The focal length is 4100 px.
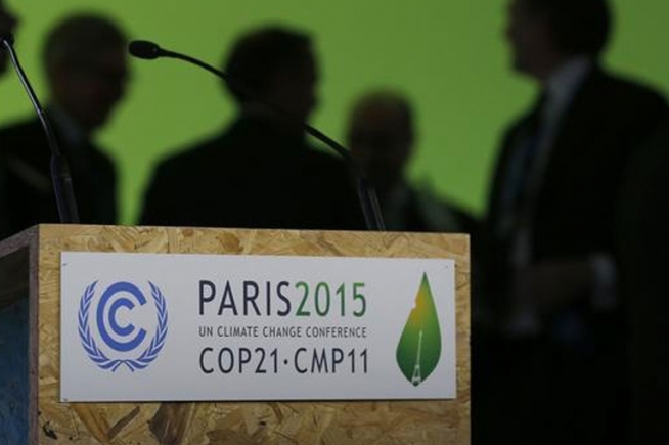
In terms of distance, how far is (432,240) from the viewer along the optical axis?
4675 mm

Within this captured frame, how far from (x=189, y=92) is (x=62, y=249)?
766cm

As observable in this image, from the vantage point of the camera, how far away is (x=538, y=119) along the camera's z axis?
9173 millimetres

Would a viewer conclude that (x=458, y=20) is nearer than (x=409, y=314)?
No

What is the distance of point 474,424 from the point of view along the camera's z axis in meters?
9.25

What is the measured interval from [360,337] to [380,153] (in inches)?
229

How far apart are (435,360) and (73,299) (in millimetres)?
565

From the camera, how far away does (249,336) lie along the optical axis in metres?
4.45

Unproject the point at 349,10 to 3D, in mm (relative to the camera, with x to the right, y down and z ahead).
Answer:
(44, -629, 12172)

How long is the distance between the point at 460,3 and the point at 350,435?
7.96 meters

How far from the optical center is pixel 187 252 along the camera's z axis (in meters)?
4.39

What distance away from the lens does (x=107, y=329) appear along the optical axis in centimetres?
428

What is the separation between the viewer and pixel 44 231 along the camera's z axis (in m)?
4.22

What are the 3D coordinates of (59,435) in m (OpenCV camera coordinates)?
(-0.28, 0.22, 4.21)

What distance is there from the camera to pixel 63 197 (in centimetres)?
465

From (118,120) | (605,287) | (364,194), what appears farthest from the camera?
(118,120)

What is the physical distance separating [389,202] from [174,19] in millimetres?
1896

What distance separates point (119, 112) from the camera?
11715 millimetres

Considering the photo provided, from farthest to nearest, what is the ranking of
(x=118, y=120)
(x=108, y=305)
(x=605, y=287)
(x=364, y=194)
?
(x=118, y=120)
(x=605, y=287)
(x=364, y=194)
(x=108, y=305)

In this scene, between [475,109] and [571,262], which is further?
[475,109]

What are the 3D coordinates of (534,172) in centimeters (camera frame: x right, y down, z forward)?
(44, -11, 899)

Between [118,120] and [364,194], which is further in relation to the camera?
[118,120]

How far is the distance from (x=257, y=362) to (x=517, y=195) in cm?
467
